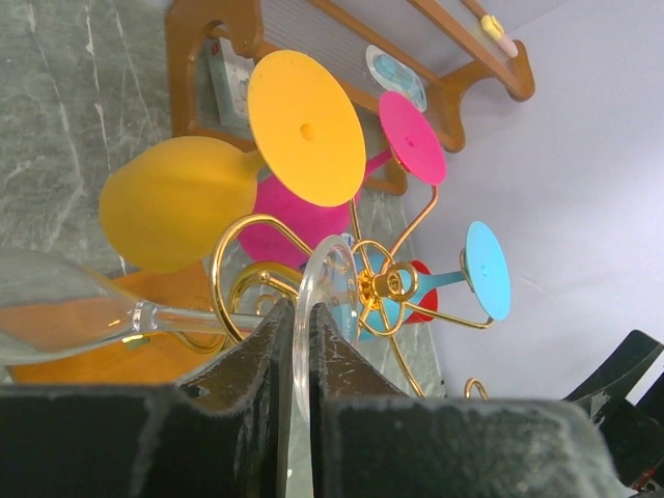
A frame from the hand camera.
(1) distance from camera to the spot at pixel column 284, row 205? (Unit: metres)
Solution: 0.36 metres
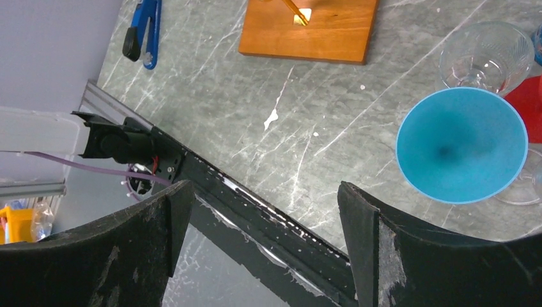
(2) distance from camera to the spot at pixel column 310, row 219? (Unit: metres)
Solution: 0.42 metres
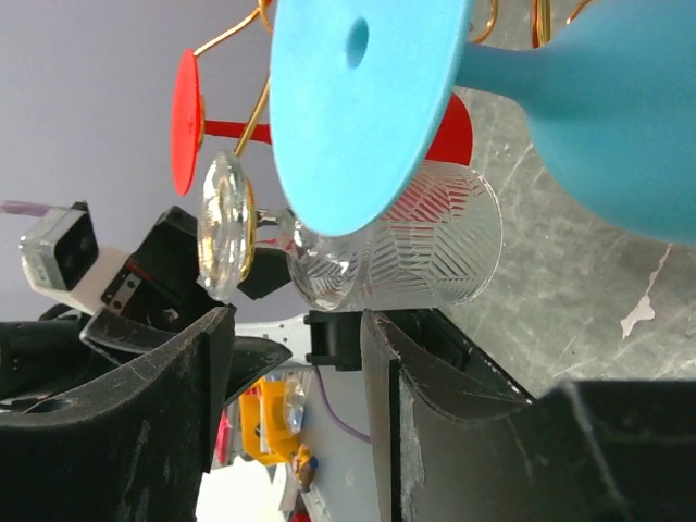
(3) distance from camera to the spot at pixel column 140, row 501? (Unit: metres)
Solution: 0.07 metres
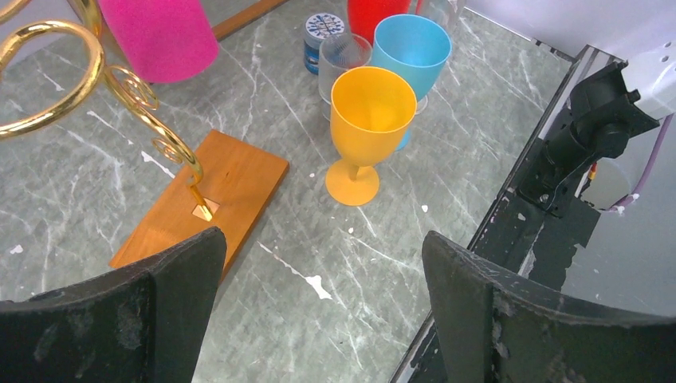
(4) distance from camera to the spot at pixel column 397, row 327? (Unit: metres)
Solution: 0.39 metres
